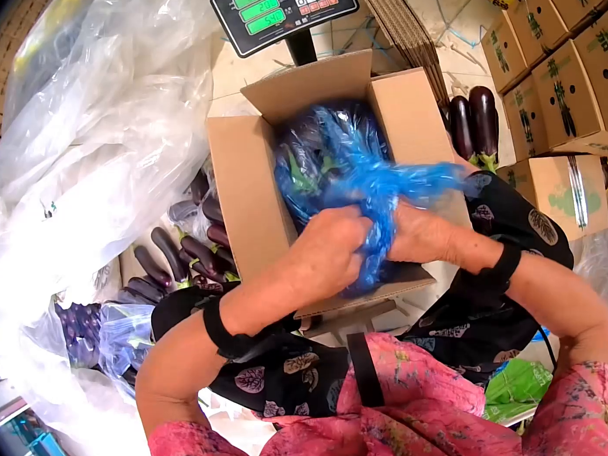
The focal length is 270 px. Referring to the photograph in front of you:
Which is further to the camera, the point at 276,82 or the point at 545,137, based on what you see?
the point at 545,137

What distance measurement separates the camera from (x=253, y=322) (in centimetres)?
22.4

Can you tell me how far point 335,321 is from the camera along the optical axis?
679mm

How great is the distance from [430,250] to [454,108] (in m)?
0.535

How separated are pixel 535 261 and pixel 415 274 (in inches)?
6.54

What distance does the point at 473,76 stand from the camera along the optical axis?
1.912ft

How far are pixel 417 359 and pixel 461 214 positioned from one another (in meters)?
0.233

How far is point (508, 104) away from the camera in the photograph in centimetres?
54.1

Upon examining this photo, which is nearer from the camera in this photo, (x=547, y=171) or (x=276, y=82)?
(x=276, y=82)

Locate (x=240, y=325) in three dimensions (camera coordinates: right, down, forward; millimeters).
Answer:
(-58, 85, 222)

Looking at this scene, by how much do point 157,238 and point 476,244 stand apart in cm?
84.5

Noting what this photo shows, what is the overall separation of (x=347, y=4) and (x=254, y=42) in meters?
0.180

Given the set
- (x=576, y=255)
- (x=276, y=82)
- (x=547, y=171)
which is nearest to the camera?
(x=276, y=82)

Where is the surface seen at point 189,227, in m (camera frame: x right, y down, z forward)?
(-0.344, -0.001, 0.749)

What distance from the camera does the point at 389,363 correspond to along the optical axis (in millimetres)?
360

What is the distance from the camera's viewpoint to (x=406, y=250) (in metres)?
0.249

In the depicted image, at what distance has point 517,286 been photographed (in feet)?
0.636

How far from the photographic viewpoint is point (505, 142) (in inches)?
23.31

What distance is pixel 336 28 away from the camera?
2.128 feet

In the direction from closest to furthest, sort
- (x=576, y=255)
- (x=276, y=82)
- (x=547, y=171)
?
(x=276, y=82), (x=547, y=171), (x=576, y=255)

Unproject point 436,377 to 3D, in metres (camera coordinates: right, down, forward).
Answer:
(0.194, 0.234, 0.330)

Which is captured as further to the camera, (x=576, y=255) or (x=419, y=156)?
(x=576, y=255)

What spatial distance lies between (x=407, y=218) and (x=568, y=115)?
0.479m
